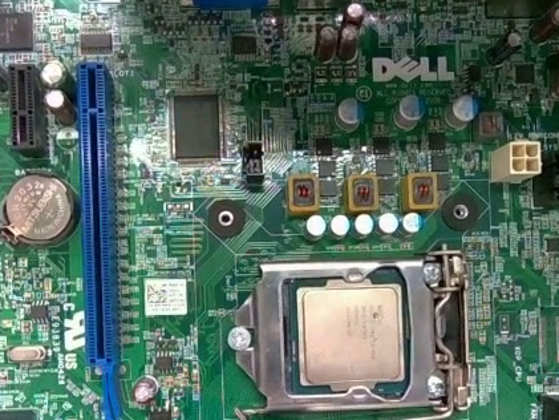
**Question:** Relative to the coin battery seen at (35,205), is the camera's pointing error a rightward one?
**Answer:** yes

**Question:** To slide the coin battery seen at (35,205) toward the metal-framed socket, which way do I push it, right or left, from the camera's view?
**Answer:** right

